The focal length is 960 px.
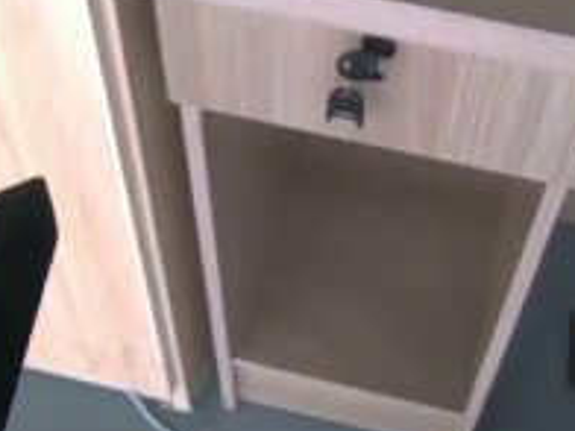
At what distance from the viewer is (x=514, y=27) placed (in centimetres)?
51.1

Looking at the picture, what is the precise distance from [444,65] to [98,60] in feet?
0.708

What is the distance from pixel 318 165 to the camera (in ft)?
3.719

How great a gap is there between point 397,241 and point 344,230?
6.1cm

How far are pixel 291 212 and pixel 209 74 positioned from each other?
0.494 meters

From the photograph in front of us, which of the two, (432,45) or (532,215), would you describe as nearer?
(432,45)

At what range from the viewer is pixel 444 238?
108.7 cm

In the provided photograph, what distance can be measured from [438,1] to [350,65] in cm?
6.5

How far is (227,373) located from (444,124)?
1.614ft

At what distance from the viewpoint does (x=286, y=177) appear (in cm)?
103.6

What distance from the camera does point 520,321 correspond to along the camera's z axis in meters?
1.156

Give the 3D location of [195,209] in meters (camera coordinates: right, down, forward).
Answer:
(-0.071, -0.003, 0.771)

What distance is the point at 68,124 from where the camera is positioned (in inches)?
26.57

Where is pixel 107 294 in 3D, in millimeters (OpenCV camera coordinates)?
(-156, 71, 859)

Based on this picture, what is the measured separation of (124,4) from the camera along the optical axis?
0.592m

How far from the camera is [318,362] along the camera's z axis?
993 millimetres

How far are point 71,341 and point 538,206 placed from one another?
49.1 cm

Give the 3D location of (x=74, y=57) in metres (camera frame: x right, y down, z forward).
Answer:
(-0.132, -0.098, 0.617)

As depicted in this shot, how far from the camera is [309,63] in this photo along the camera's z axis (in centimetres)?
57.8
